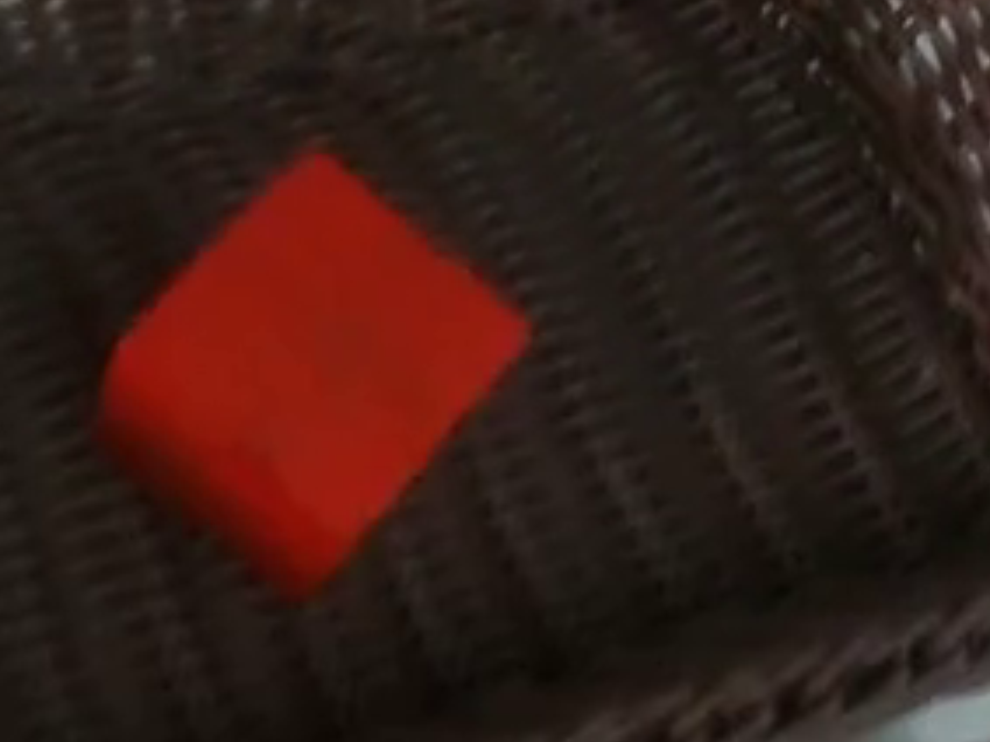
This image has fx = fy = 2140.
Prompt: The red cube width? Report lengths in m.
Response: 0.049

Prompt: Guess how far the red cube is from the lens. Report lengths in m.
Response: 0.339

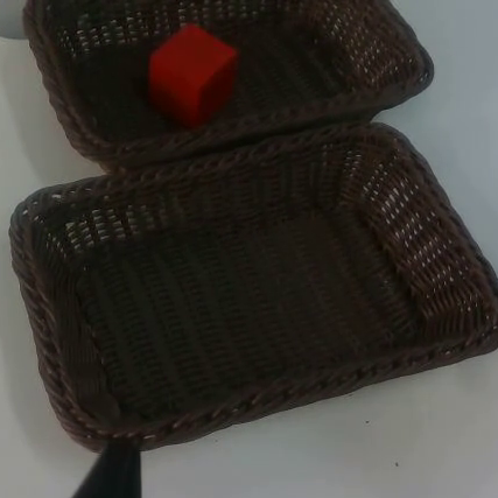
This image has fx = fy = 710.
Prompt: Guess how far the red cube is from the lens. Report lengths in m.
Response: 0.540

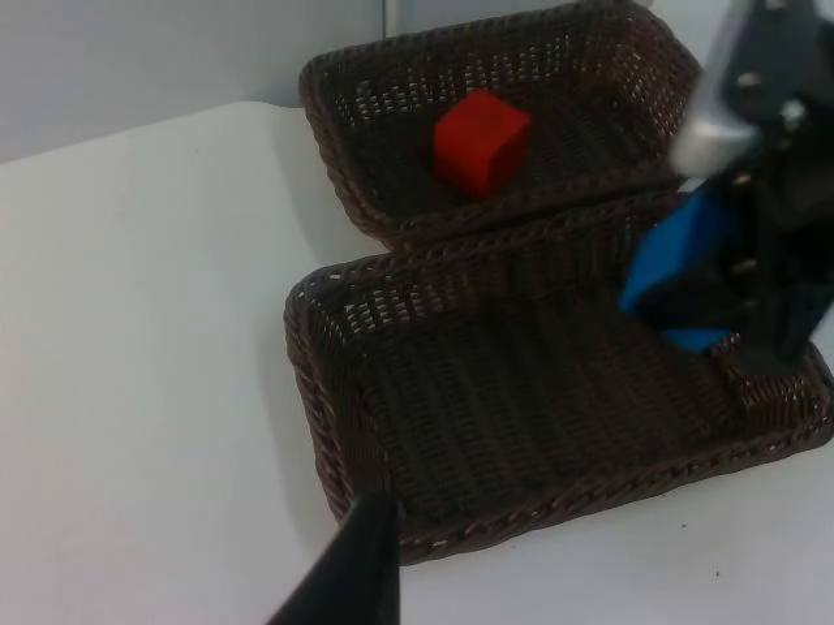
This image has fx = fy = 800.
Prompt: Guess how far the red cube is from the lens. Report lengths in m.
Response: 0.556

